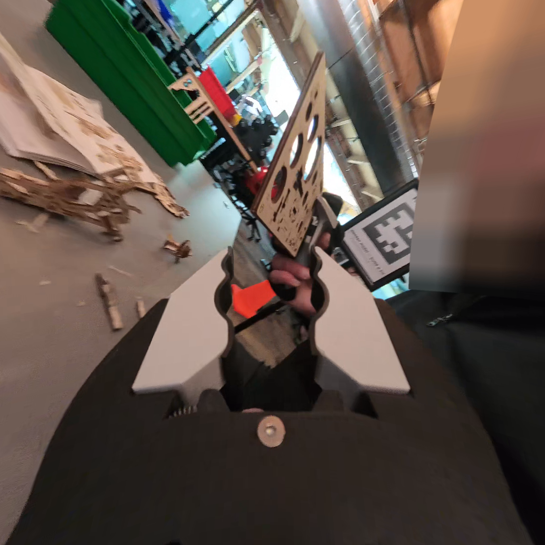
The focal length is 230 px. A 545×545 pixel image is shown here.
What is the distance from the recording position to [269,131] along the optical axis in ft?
5.784

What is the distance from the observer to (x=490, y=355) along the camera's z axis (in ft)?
0.637

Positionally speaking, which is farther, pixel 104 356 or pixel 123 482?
pixel 104 356

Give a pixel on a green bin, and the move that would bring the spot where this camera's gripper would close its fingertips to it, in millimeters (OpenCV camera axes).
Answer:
(127, 79), offset (-261, -331, 260)

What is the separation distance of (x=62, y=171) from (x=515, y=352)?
1.494 ft

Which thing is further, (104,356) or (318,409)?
(104,356)

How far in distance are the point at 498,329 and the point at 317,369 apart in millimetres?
233

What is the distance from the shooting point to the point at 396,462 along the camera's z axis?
0.146 ft

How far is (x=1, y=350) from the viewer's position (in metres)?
0.131

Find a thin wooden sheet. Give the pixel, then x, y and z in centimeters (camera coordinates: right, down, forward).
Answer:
(298, 164), at (1.7, -7.1, 15.0)

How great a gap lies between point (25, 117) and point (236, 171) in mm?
2617

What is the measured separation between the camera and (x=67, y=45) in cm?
38.5

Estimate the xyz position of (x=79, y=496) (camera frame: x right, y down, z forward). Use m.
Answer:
(-0.035, 0.040, 0.041)

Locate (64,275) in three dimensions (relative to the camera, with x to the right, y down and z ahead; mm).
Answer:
(-168, 2, 184)

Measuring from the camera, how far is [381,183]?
4.371 m

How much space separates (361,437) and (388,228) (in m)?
0.788

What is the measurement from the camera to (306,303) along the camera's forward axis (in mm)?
345

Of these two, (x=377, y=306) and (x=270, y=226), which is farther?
(x=270, y=226)

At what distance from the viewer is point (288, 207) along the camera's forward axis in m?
0.166
